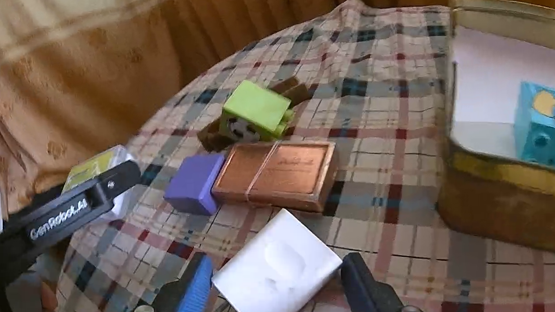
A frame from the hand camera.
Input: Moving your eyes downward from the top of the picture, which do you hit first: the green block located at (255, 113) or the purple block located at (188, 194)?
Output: the green block
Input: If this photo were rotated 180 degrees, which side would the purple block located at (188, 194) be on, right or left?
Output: right
